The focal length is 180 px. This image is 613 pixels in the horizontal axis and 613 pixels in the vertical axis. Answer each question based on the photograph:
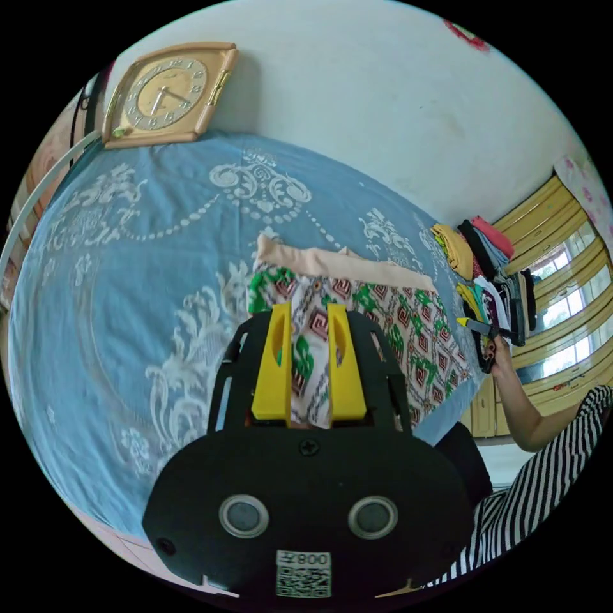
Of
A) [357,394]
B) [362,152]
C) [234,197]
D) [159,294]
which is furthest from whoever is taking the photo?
[362,152]

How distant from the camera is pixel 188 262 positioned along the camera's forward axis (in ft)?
0.79

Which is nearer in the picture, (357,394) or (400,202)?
(357,394)

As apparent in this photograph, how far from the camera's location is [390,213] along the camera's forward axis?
630 mm

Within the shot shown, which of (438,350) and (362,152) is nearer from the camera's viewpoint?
(438,350)

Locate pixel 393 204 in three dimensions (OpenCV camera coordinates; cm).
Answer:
(39.6, -49.7, 69.5)

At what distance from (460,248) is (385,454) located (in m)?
1.26

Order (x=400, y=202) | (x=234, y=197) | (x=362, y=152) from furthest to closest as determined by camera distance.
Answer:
(x=400, y=202) → (x=362, y=152) → (x=234, y=197)

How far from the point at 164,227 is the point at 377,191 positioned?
31.22 inches

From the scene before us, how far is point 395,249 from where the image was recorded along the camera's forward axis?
52.5 cm

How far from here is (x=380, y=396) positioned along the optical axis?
67mm

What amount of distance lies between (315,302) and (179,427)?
27.8 centimetres

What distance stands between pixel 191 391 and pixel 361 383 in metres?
0.22

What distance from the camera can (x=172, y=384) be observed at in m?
0.18

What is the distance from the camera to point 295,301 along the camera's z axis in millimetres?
284

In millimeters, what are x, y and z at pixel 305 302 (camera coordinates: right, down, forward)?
(-5, -13, 294)

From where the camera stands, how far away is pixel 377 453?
4.4 cm

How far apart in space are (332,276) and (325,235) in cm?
11.9

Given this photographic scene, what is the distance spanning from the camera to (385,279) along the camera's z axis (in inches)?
16.63

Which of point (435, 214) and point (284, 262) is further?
point (435, 214)

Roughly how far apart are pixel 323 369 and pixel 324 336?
2.06 inches

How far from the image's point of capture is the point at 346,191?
52.8cm

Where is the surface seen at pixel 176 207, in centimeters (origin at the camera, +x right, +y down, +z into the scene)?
(-25.7, -20.0, 25.8)
